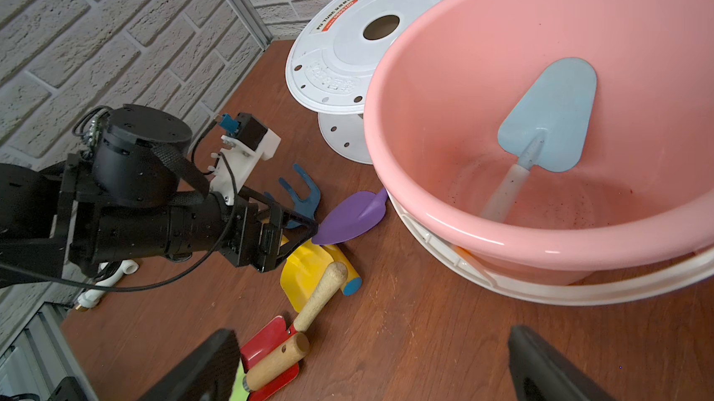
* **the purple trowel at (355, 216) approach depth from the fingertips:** 254 millimetres
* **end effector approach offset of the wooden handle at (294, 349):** 122 millimetres
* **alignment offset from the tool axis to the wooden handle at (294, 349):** 82 millimetres to the left / 179 millimetres down
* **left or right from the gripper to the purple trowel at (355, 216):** left
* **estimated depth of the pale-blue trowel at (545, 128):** 258 millimetres
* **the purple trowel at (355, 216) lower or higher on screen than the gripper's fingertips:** higher
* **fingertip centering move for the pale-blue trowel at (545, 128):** 155 millimetres to the right / 15 millimetres up
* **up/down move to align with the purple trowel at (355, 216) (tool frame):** 116 millimetres down
